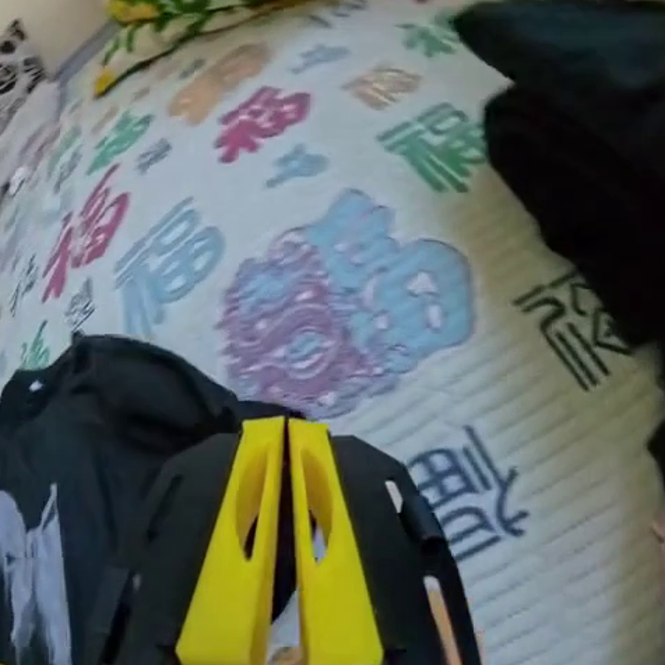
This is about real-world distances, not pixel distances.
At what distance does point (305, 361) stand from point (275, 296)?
0.066 meters

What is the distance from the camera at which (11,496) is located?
0.397 metres

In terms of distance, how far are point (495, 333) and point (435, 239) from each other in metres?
0.087

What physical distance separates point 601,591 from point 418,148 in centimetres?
36.1

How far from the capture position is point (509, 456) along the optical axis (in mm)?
216

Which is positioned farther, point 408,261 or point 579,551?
point 408,261

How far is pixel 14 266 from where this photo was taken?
69.8cm

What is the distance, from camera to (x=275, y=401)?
285mm

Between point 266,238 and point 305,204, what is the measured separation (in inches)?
1.84

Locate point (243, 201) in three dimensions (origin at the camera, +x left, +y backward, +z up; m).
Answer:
(0.087, -0.396, 0.136)

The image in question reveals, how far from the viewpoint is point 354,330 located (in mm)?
287

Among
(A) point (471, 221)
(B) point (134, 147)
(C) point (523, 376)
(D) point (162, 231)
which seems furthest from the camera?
(B) point (134, 147)

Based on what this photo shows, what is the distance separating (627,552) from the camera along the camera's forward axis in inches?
6.60

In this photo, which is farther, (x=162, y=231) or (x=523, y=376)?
(x=162, y=231)

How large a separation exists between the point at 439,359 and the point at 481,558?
126 millimetres

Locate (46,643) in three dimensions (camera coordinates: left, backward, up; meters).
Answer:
(0.342, -0.286, -0.349)

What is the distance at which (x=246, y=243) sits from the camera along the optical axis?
0.366 metres

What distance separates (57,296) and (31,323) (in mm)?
86

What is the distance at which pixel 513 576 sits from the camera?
0.185m

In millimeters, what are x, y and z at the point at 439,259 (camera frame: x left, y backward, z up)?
(-77, -288, 55)

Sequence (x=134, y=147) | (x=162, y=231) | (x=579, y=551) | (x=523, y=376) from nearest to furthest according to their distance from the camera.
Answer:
(x=579, y=551) < (x=523, y=376) < (x=162, y=231) < (x=134, y=147)

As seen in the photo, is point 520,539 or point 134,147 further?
point 134,147

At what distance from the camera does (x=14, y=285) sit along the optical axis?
2.121 ft
